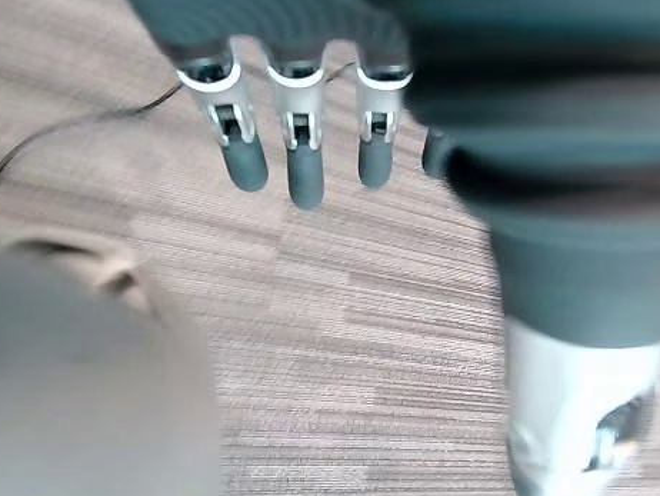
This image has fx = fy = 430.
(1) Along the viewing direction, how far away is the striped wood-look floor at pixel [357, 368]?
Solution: ~0.65m
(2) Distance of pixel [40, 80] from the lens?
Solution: ~0.56m
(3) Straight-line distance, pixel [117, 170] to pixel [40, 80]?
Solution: ~0.13m
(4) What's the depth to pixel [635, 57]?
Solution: ~0.05m
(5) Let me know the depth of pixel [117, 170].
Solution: ~0.58m
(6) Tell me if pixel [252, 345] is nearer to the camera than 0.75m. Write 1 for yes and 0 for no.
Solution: 1
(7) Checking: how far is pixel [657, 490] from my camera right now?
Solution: ~0.83m
